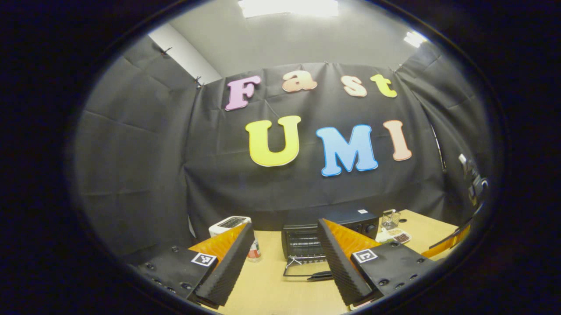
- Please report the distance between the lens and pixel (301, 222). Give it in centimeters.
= 49.5
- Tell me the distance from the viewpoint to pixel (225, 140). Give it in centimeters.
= 94.1
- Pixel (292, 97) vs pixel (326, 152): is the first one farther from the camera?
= Yes
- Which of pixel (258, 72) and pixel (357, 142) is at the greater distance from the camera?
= pixel (258, 72)
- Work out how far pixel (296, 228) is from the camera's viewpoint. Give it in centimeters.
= 44.3
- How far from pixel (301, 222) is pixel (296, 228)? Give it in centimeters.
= 5.9
